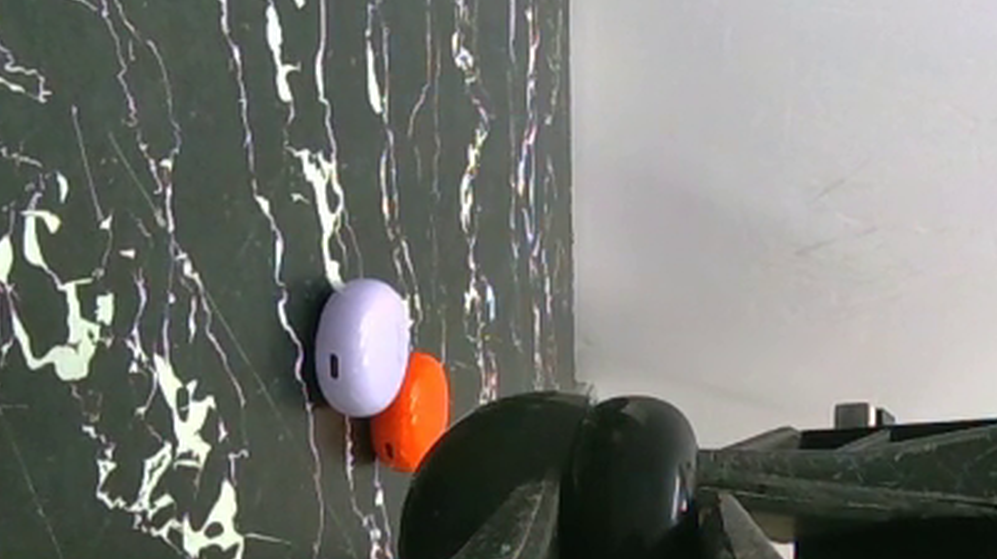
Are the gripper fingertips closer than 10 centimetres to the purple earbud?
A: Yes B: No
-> B
